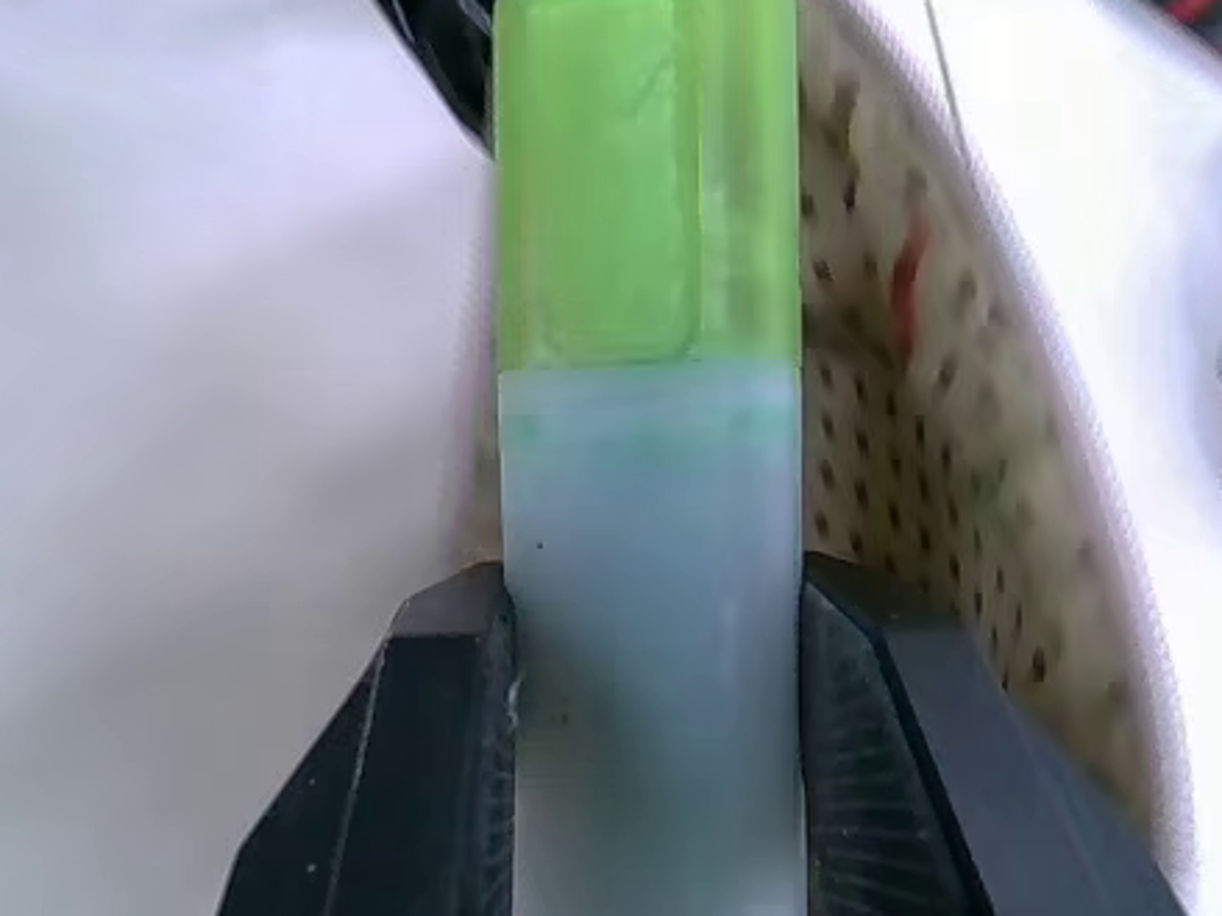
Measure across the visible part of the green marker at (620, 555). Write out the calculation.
Real size ≈ 2.4 cm
Opposite edges: (506, 557), (799, 553)
Apparent size = √((799 - 506)² + (557 - 553)²) = 293 px
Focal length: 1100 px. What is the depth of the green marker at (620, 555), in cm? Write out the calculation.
Depth = focal length · real size / apparent size = 1100 · 2.4 / 293 = 9.0 cm
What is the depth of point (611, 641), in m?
0.089
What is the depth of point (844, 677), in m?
0.080
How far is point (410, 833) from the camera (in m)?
0.063
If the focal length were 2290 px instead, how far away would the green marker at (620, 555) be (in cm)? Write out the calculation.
Depth = focal length · real size / apparent size = 2290 · 2.4 / 293 = 18.8 cm
